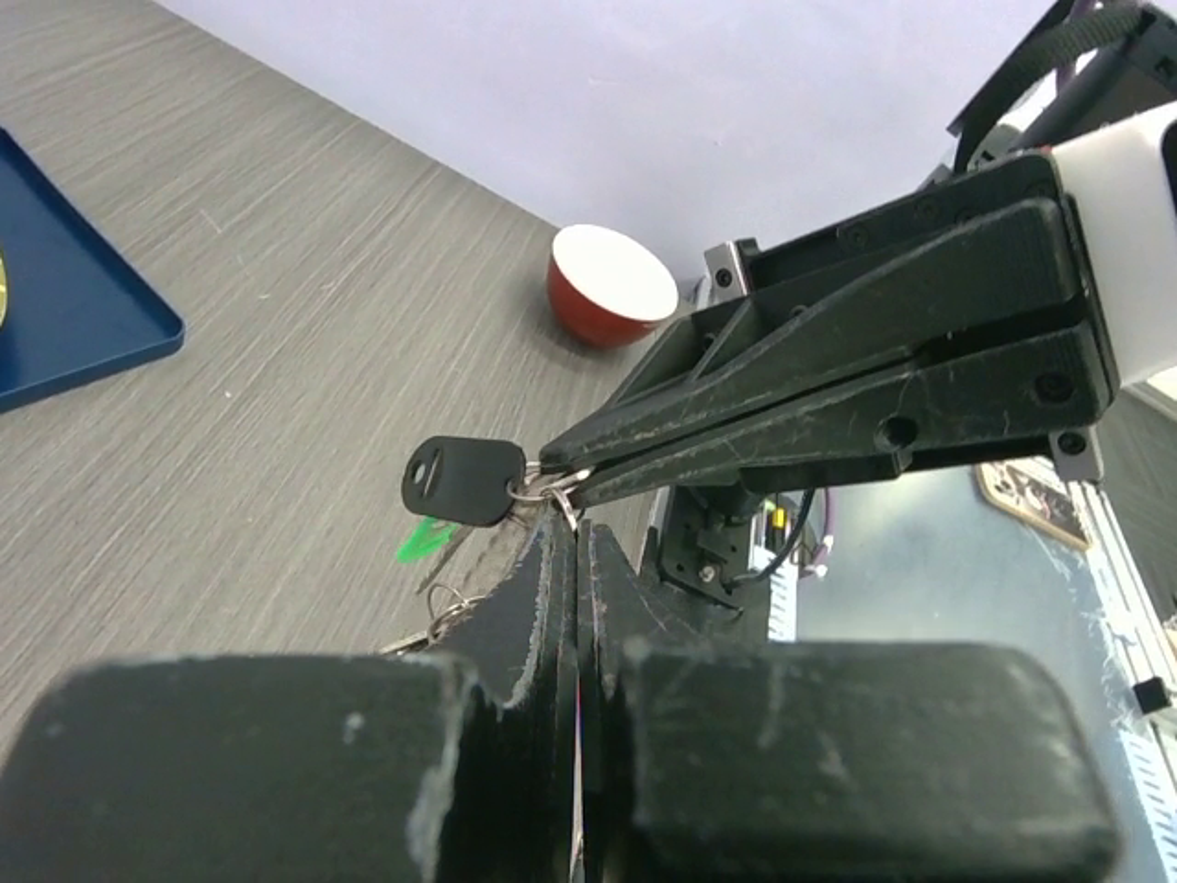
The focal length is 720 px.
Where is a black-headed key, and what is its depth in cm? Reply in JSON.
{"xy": [460, 481], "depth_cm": 18.0}
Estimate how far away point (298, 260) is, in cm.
54.3
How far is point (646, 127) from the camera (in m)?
0.695
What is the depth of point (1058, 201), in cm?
15.5
